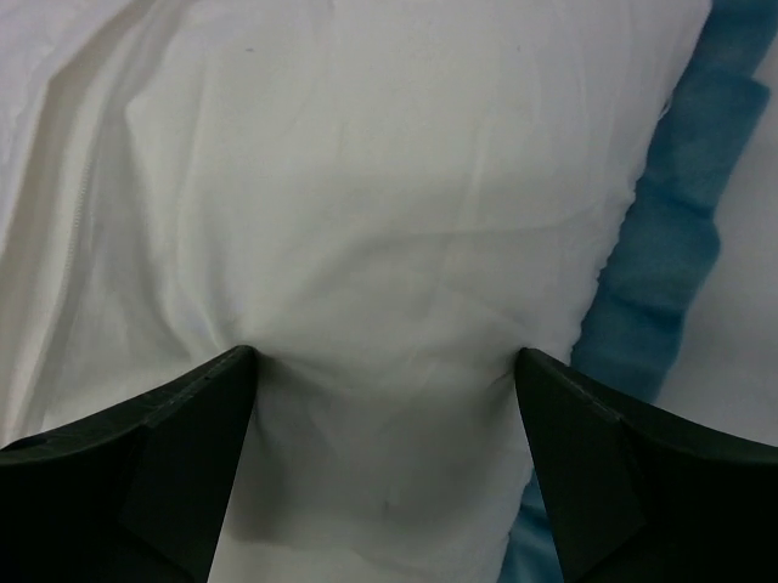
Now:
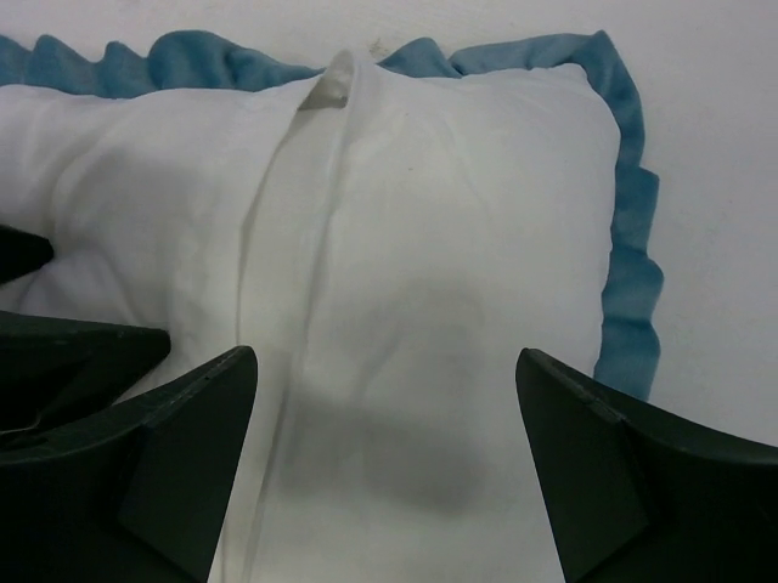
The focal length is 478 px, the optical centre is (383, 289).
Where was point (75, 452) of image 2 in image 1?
on the gripper
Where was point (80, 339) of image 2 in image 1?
moved
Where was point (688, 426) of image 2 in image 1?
on the gripper
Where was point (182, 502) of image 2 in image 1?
on the gripper
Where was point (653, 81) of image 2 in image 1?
out of view
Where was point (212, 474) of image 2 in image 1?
on the gripper
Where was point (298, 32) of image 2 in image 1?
out of view
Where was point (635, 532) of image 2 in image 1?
on the gripper
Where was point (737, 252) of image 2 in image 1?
out of view
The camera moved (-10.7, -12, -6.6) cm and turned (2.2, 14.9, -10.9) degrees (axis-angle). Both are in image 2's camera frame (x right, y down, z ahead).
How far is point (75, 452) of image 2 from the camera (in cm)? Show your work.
Match in image 1: it moves with the camera, so can't triangulate
Estimated depth ≈ 6.9 cm
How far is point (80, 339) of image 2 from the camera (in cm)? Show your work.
Match in image 1: it moved, so can't triangulate
Estimated depth ≈ 14.8 cm
